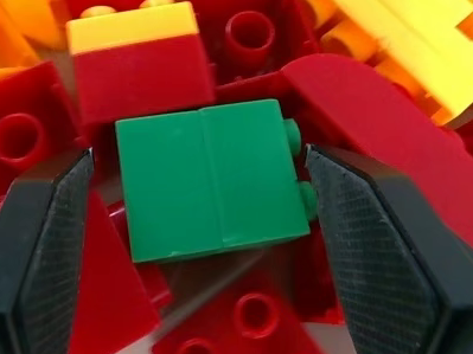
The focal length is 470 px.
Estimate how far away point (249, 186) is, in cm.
9.5
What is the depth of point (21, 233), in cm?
6.6
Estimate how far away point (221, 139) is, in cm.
9.9
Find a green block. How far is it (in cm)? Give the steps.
Location: (216, 180)
Opposite edges: (122, 194), (296, 168)
Size in the image = sqrt((296 - 122)**2 + (194 - 168)**2) = 176 px
True size ~ 3.6 cm
Distance from the camera = focal length * true size / size in the image = 470 * 3.6 / 176 = 9.6 cm
